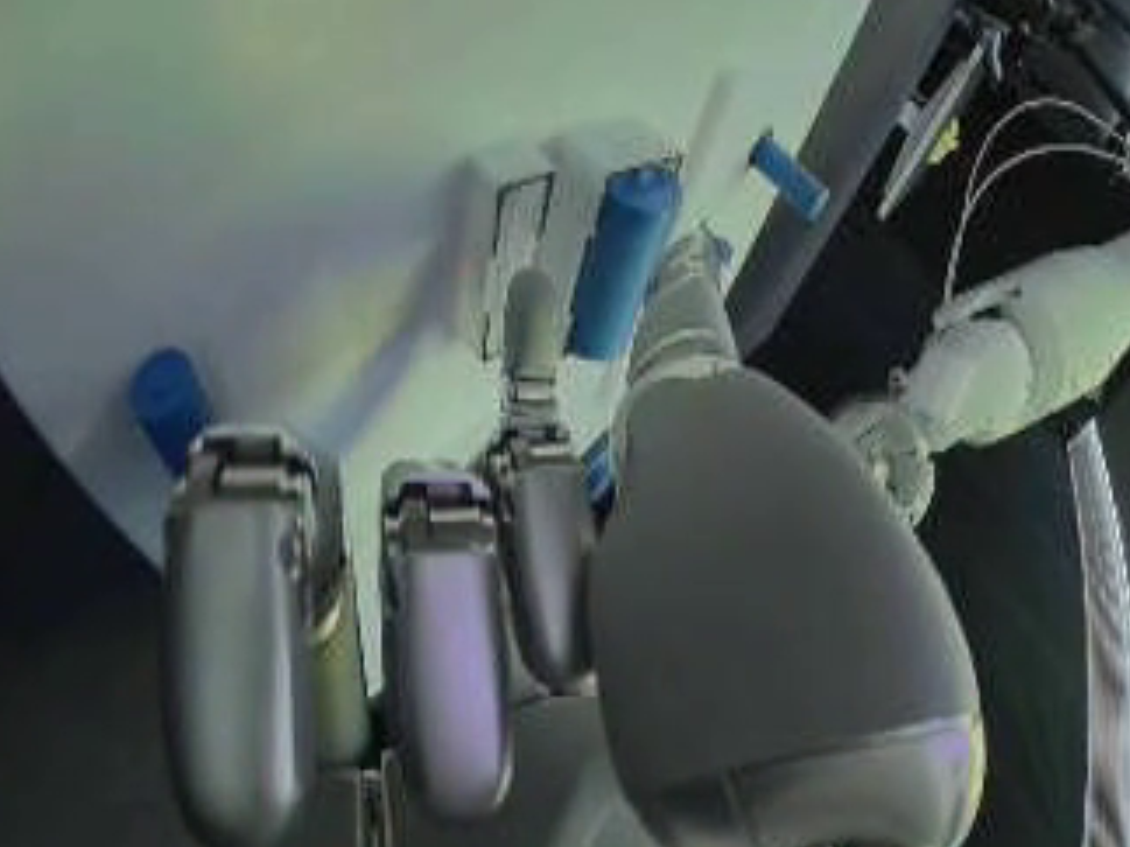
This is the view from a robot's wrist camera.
Estimate the cylinder at x=620, y=260's real width, not how big it looks in the image.
2.1 cm
